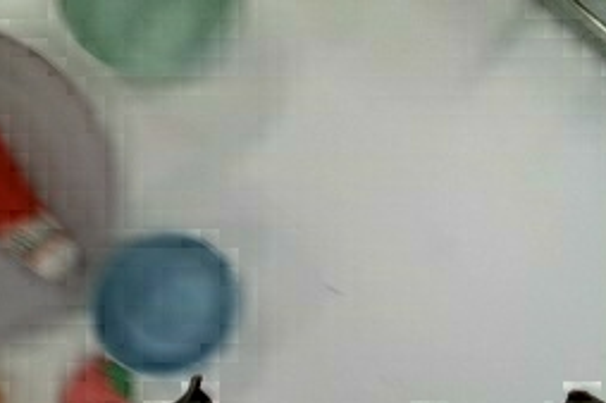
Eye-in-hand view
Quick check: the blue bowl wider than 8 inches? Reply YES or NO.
NO
